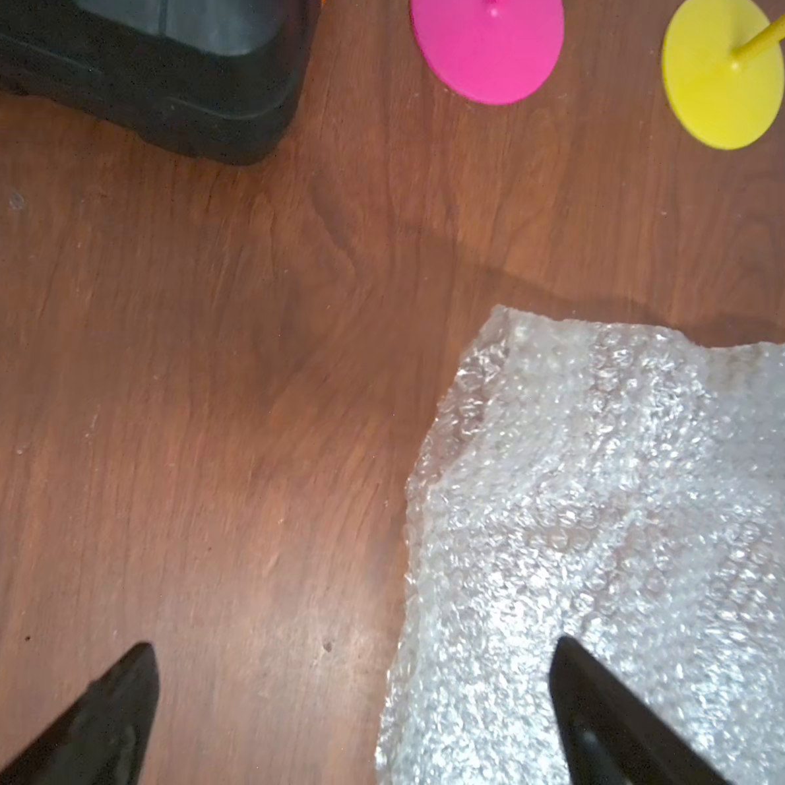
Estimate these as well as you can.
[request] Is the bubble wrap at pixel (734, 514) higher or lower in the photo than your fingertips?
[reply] Higher.
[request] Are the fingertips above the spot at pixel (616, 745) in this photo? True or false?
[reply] True.
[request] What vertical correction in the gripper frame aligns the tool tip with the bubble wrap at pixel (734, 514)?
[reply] Down by 6.5 cm.
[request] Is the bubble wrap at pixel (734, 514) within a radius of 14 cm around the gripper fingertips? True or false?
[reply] False.
